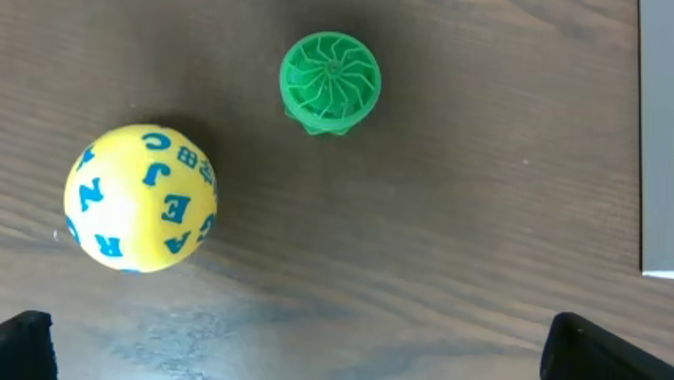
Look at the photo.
Operator: With the gripper camera view in mind, would the green toy located at x=331, y=86 be wider than 0.026 meters?
Robot: Yep.
Operator: In the wrist camera image, does the yellow ball located at x=141, y=182 need to be moved right or left to be at the green toy located at x=331, y=86?
Robot: Right.
Operator: vertically in the picture, does the green toy located at x=331, y=86 go down or up to reach the yellow ball located at x=141, y=182?
Robot: Down.
Operator: Does the yellow ball located at x=141, y=182 have a width smaller than 0.032 meters?
Robot: Nope.
